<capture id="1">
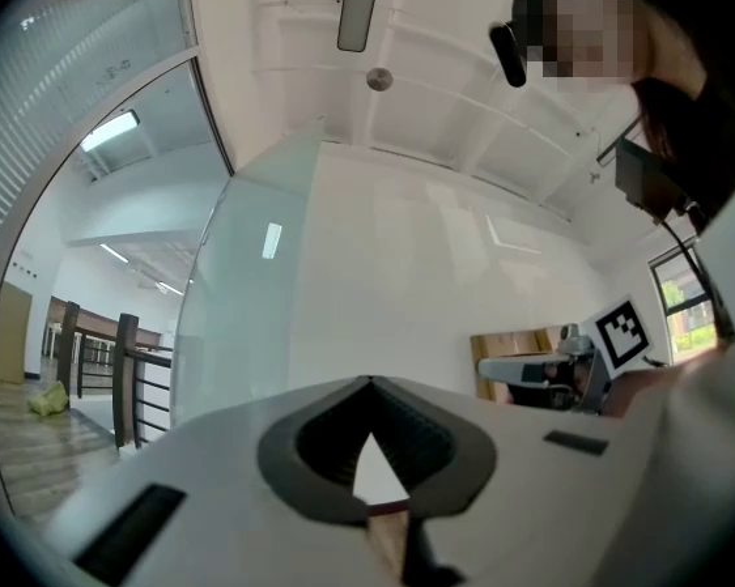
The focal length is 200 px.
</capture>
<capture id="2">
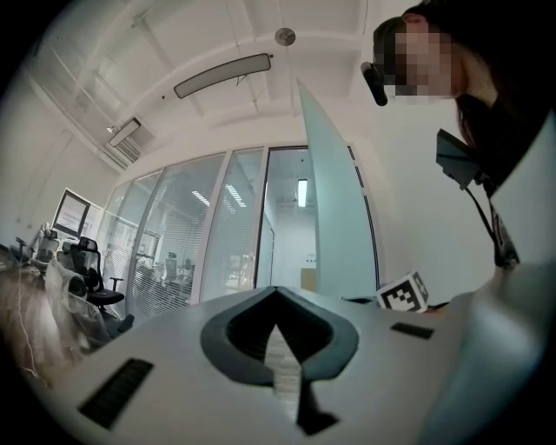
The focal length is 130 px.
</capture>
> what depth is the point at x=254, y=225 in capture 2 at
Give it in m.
Approx. 1.05 m
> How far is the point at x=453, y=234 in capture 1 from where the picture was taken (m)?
Approx. 1.74 m
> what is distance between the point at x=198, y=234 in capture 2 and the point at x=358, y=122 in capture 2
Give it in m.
Approx. 2.37 m
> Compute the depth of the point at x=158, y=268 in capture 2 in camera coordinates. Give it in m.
Approx. 1.05 m
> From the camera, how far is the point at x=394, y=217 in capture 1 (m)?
Approx. 1.69 m
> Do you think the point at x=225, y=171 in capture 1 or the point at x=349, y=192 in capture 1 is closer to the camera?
The point at x=225, y=171 in capture 1
